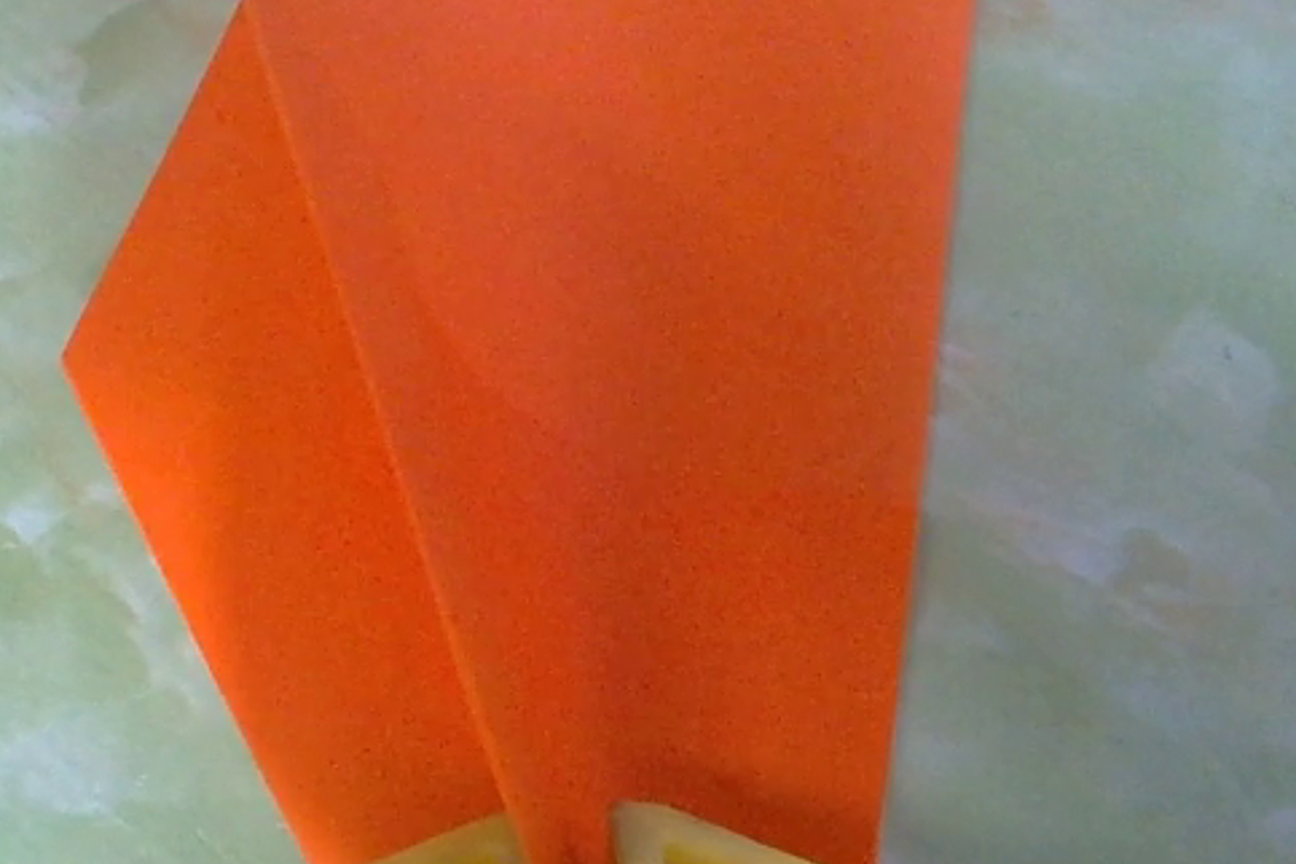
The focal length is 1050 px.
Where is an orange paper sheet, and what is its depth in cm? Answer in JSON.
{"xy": [508, 339], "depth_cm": 11.9}
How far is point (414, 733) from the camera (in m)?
0.10
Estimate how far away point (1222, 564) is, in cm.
10.7
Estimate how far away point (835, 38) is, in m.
0.13
